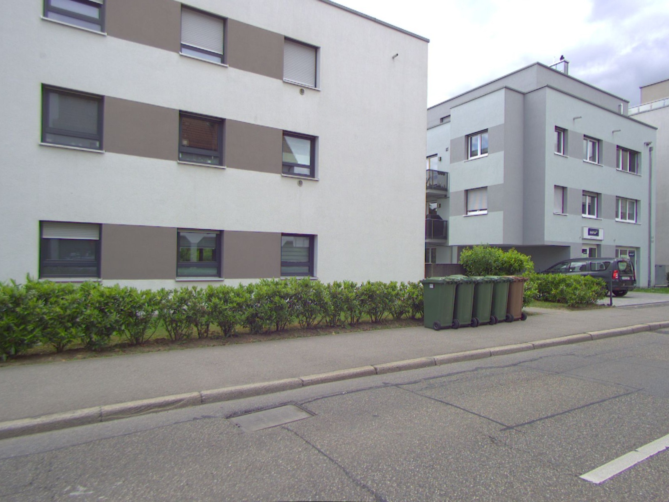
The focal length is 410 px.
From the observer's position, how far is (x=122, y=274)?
1014 cm

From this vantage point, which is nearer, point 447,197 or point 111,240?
point 111,240

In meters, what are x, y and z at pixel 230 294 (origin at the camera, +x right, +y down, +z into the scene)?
(-1.81, 0.72, 7.07)

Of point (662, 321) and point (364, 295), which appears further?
point (662, 321)

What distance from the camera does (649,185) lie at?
85.0 ft

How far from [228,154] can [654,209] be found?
3093 centimetres

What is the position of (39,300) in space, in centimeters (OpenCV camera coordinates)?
(-441, 71, 601)

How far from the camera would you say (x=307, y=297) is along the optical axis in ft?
27.2

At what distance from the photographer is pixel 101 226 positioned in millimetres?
9917

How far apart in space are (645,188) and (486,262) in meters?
16.6

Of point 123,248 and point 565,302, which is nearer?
point 123,248

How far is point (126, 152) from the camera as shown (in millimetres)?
10189

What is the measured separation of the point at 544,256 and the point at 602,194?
4.91 m

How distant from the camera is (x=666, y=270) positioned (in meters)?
24.9

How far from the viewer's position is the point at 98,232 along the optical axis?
994 cm

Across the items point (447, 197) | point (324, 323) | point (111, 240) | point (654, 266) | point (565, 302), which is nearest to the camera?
point (324, 323)

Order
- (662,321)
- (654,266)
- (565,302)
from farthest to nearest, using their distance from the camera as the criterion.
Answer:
1. (654,266)
2. (565,302)
3. (662,321)

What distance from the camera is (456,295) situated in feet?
29.4

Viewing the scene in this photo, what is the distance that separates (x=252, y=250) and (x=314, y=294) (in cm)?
461

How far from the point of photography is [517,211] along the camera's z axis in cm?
2061

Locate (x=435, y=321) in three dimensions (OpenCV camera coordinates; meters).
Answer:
(2.10, 1.42, 8.65)

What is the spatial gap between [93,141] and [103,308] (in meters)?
5.85

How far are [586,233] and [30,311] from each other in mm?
23893
